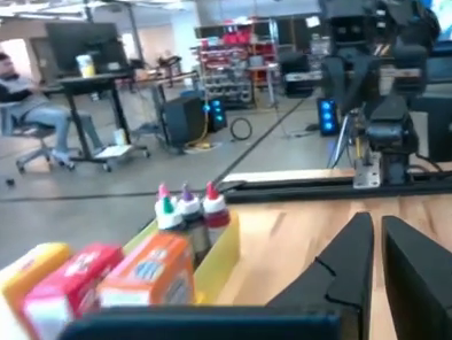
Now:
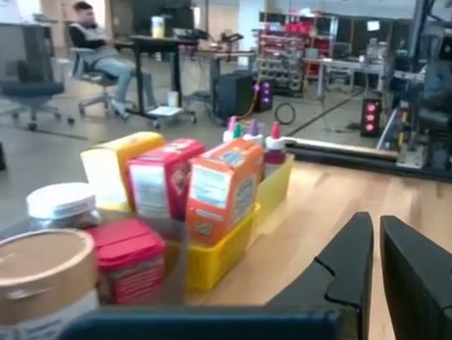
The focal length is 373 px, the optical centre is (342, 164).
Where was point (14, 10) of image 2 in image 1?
out of view
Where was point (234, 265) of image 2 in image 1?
out of view
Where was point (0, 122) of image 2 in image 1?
out of view
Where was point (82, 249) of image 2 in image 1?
out of view
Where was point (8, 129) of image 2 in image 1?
out of view
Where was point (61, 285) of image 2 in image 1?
out of view
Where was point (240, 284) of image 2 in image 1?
out of view
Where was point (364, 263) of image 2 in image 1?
on the gripper
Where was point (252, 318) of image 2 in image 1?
on the gripper
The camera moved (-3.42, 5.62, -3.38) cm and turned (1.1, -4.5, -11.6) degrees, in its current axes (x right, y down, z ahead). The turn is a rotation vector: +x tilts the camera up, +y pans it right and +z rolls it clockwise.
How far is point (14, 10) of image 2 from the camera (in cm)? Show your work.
In image 1: out of view, so can't triangulate
Depth ≈ 362.1 cm
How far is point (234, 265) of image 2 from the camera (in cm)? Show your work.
In image 1: out of view, so can't triangulate
Depth ≈ 34.7 cm
